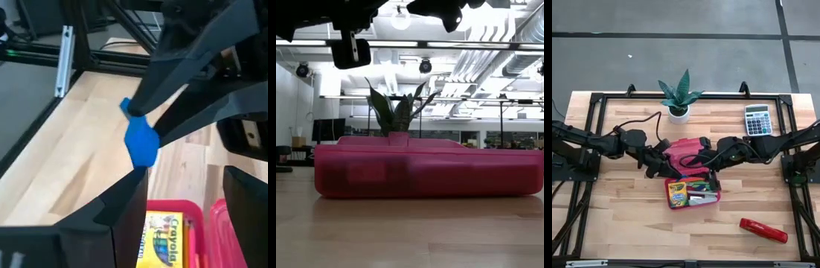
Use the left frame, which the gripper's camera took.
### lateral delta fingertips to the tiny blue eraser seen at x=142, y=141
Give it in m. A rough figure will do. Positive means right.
-0.02

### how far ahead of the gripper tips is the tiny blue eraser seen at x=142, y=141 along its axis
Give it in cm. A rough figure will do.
1

